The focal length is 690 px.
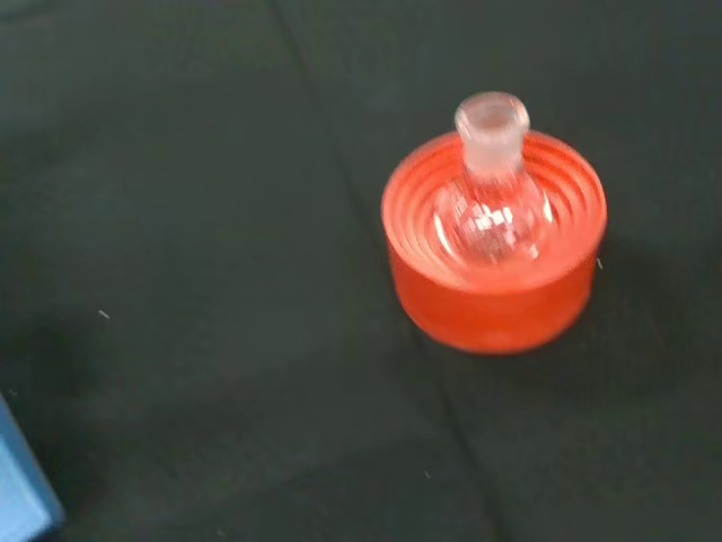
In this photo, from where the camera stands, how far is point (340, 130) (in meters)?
0.403

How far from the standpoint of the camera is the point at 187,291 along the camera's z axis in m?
0.350

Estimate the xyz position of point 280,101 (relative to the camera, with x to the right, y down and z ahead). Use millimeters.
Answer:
(-51, -105, 422)

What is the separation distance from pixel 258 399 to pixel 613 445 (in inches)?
6.00

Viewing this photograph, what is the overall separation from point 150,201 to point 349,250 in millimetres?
120

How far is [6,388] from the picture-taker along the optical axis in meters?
0.330

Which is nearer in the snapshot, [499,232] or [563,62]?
[499,232]

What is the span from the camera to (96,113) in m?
0.434

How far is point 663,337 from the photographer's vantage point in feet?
1.008

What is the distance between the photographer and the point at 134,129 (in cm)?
42.2

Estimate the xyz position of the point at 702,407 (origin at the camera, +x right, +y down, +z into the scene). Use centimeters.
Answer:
(14.0, 5.6, 28.8)

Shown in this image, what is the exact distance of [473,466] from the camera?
0.932 ft

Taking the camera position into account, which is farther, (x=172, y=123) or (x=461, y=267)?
(x=172, y=123)

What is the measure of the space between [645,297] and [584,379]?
53 mm

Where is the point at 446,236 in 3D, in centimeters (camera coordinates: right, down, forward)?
(3.5, -1.5, 29.7)

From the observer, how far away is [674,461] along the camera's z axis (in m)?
0.277

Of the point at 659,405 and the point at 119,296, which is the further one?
the point at 119,296

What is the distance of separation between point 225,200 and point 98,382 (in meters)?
0.117

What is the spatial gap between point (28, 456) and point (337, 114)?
244 mm

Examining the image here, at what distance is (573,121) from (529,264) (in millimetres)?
139

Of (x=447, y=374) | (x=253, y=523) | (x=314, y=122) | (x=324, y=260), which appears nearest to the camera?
(x=253, y=523)

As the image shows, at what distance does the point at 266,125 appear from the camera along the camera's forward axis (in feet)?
1.350

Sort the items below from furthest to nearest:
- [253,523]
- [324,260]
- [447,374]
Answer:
[324,260], [447,374], [253,523]
